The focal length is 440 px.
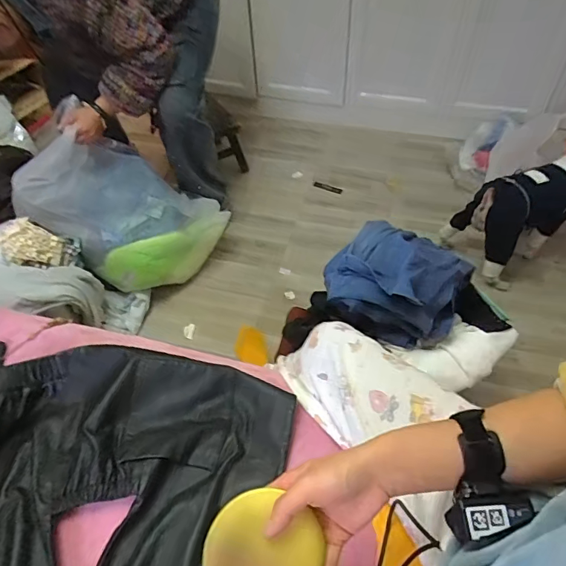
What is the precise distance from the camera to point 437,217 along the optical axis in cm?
152.5

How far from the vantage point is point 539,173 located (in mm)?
1208

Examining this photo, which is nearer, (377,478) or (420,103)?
(377,478)

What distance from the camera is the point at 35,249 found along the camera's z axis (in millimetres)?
1119

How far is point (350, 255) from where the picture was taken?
0.885m

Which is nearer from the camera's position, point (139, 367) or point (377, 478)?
point (377, 478)

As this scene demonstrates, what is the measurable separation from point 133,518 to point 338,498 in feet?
1.061

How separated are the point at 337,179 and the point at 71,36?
0.977 m

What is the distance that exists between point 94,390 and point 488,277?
1135 millimetres

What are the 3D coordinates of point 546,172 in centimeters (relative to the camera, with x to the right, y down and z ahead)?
(72.2, -30.3, 121.6)

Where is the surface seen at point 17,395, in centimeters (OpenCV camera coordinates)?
(-38.9, 16.5, 65.2)

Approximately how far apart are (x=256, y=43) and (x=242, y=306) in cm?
115.6

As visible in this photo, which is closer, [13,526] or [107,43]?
[13,526]

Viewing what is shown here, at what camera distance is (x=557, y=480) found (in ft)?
1.306

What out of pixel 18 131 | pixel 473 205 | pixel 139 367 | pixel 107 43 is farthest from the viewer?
pixel 18 131

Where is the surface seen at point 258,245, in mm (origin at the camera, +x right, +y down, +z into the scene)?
(-83, -126, 1502)

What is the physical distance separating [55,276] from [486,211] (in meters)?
1.153

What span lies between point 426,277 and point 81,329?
63.4 cm

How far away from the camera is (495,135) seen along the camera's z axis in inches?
60.42

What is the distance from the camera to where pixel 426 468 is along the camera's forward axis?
0.392m

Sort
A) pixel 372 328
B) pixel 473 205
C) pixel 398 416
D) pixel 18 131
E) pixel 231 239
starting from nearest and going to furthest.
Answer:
1. pixel 398 416
2. pixel 372 328
3. pixel 473 205
4. pixel 231 239
5. pixel 18 131

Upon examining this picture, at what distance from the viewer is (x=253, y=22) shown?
5.837 feet

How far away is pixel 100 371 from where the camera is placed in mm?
692
